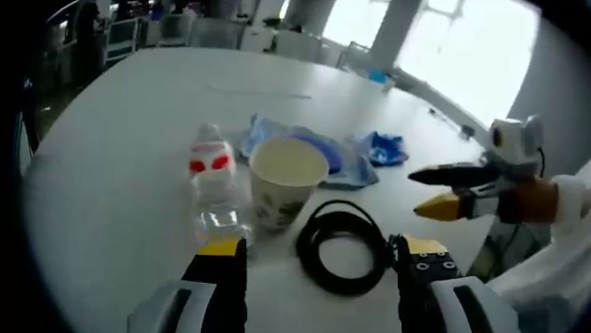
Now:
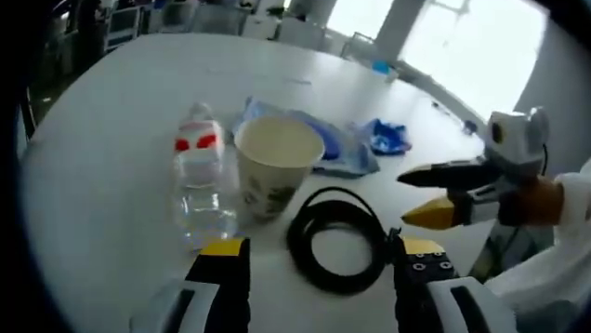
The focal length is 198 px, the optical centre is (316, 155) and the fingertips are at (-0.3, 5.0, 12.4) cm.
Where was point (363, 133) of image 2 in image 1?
[362, 146]
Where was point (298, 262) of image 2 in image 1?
[307, 267]
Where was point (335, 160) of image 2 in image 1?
[337, 174]
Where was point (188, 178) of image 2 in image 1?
[204, 196]
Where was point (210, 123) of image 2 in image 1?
[222, 144]
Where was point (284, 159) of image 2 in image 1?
[293, 178]
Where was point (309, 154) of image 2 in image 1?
[316, 173]
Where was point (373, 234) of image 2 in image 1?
[373, 242]
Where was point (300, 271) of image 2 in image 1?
[309, 275]
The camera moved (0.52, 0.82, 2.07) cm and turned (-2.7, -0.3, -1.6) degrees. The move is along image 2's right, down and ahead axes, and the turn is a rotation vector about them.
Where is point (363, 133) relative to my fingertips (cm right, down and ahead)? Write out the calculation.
In image 1: (362, 146)
Lens distortion: small
With the camera's turn undone = (362, 146) rotated by (2.7, 0.3, 1.6) degrees = (364, 138)
Shift in y = 138 - 133 = 5 px, too small to triangulate
Depth ≈ 35.7 cm
Right of the camera ≈ 8.7 cm
Down from the camera ≈ -4.1 cm
Offset = (right, down, depth) - fingertips = (8.7, -4.1, 35.7) - (-0.3, 5.0, 12.4) = (9.0, -9.1, 23.3) cm
Would closing now pinch that exact spot? no
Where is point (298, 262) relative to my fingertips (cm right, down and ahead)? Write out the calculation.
In image 1: (307, 267)
Lens distortion: too large to triangulate
Depth ≈ 15.7 cm
Right of the camera ≈ -1.6 cm
Down from the camera ≈ 9.4 cm
Offset = (right, down, depth) - fingertips = (-1.6, 9.4, 15.7) - (-0.3, 5.0, 12.4) = (-1.3, 4.4, 3.3) cm
Would closing now pinch that exact spot? no
